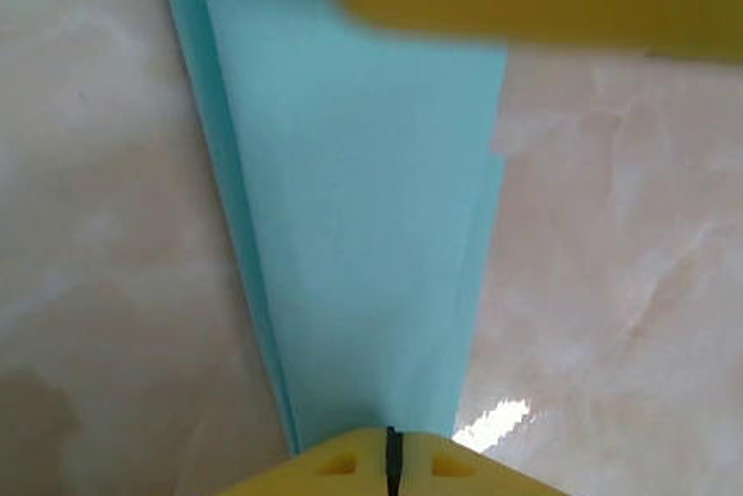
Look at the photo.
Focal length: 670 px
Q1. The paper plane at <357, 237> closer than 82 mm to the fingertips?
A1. Yep.

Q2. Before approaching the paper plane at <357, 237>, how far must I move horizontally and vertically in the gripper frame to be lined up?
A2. Left 5 mm / up 28 mm.

